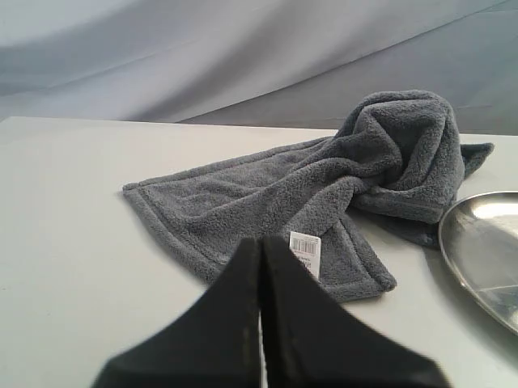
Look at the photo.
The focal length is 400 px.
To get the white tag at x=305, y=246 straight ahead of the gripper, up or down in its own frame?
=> Down
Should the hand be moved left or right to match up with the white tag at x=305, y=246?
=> Right
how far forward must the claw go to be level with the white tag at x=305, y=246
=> 251mm
